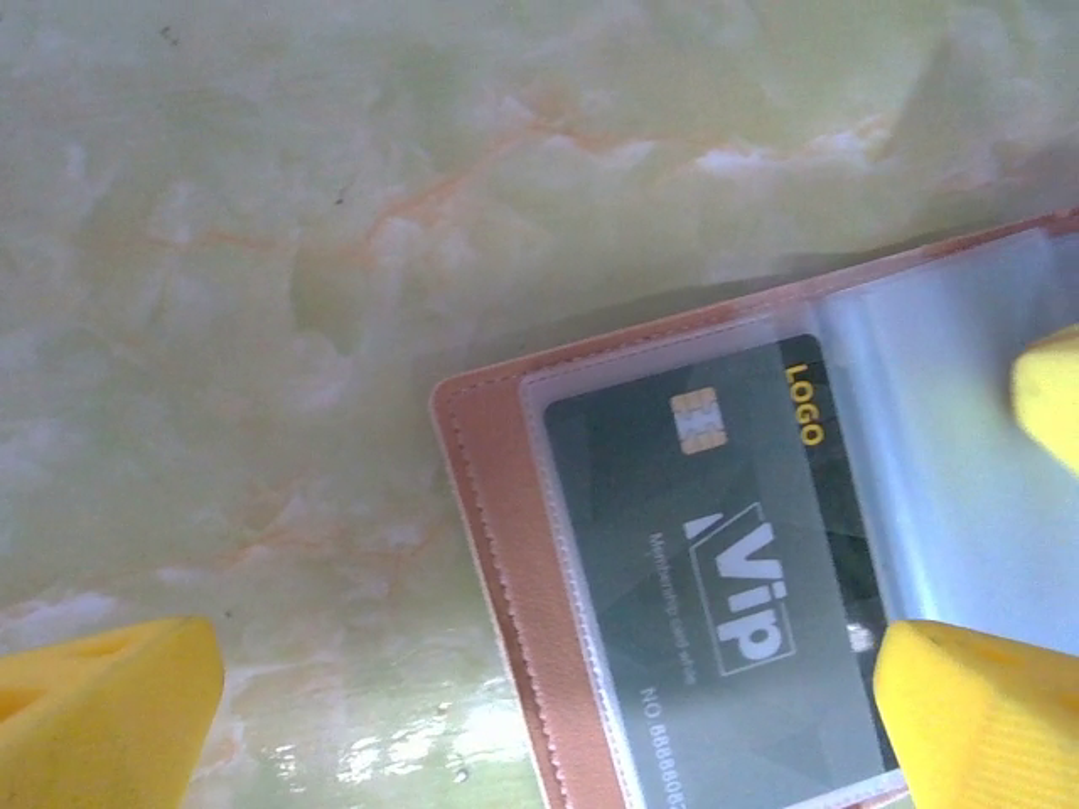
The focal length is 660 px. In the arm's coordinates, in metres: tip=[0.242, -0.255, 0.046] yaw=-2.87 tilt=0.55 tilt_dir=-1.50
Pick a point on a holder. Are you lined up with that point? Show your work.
Holder: at (508, 506)
Spot straight below the gripper: (529, 569)
Offset right in the image ≈ -0.004 m
Offset up in the image ≈ 0.012 m
Image right, in the arm's axes = (cos(yaw), sin(yaw)) = (cos(-2.87), sin(-2.87)) = (-0.963, -0.268)
Image up, in the arm's axes = (-sin(yaw), cos(yaw)) = (0.268, -0.963)
Move = offset right · image right + offset up · image up = -0.004 · (-0.963, -0.268) + 0.012 · (0.268, -0.963) = (0.007, -0.010) m
Goal = tip + move = (0.242, -0.255) + (0.007, -0.010) = (0.249, -0.265) m
Length of the move = √(0.007² + (-0.010)²) = 0.012 m
Lined up (within 0.02 m)? 0.012 < 0.02, so yes
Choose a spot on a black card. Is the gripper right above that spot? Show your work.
Black card: at (725, 575)
Spot straight below the gripper: (529, 569)
Offset right in the image ≈ 0.036 m
Offset up in the image ≈ -0.002 m
Image right, in the arm's axes = (cos(yaw), sin(yaw)) = (cos(-2.87), sin(-2.87)) = (-0.963, -0.268)
Image up, in the arm's axes = (-sin(yaw), cos(yaw)) = (0.268, -0.963)
Move = offset right · image right + offset up · image up = 0.036 · (-0.963, -0.268) + (-0.002) · (0.268, -0.963) = (-0.035, -0.008) m
Goal = tip + move = (0.242, -0.255) + (-0.035, -0.008) = (0.207, -0.263) m
Length of the move = √((-0.035)² + (-0.008)²) = 0.036 m
Lined up (within 0.02 m)? 0.036 ≥ 0.02, so no
